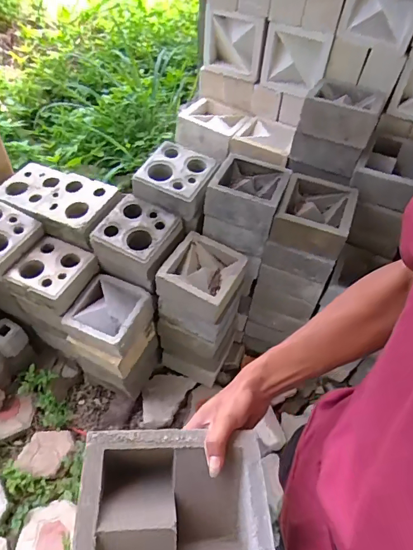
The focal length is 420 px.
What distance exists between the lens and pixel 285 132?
4.984 ft

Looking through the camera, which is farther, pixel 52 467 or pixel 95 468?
pixel 52 467

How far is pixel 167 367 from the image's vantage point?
1.537 meters

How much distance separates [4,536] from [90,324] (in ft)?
2.235

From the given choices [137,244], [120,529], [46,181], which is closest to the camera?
[120,529]

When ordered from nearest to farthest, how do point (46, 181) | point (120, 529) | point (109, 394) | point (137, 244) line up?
point (120, 529) < point (137, 244) < point (46, 181) < point (109, 394)

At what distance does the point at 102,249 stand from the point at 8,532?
88.6 centimetres

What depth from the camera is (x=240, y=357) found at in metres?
1.633

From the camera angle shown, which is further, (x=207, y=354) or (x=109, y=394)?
(x=109, y=394)

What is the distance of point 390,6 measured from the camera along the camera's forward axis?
1.219m

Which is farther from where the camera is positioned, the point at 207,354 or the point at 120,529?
the point at 207,354

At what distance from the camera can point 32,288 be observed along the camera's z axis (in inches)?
47.16

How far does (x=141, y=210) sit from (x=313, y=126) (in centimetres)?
57.6

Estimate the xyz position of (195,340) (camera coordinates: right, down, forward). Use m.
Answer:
(-0.035, 0.204, 1.312)

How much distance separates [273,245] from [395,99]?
63.8 centimetres

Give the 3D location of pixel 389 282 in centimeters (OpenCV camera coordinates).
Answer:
(21.5, 0.9, 49.7)

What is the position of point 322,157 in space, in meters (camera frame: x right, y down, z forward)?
(0.355, -0.362, 1.297)

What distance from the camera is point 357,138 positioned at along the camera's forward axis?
1.276 metres

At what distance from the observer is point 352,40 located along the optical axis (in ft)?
4.280

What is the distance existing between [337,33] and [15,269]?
124.8cm

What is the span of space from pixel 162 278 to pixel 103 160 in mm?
1198

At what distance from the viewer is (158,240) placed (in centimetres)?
123.1

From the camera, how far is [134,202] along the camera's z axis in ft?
4.251
